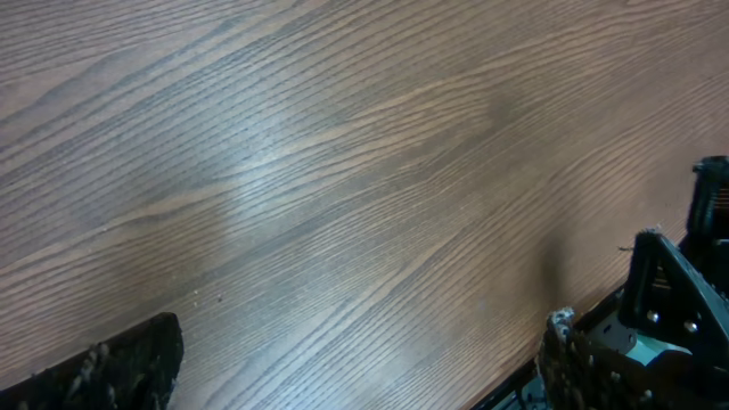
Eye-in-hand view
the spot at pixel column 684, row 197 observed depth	57.9 centimetres
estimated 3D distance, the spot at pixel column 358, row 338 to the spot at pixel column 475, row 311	14.9 centimetres
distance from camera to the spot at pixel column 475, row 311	43.9 centimetres
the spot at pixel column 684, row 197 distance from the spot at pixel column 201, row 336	70.9 centimetres
